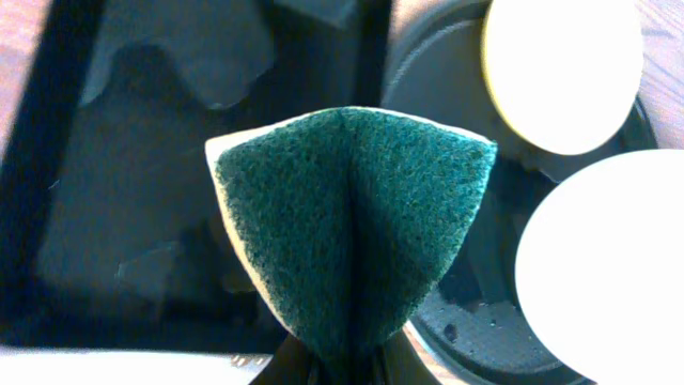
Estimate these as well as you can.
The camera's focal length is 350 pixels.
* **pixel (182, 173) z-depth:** 21.7 centimeters
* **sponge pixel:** (353, 235)
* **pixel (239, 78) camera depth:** 23.7 centimeters
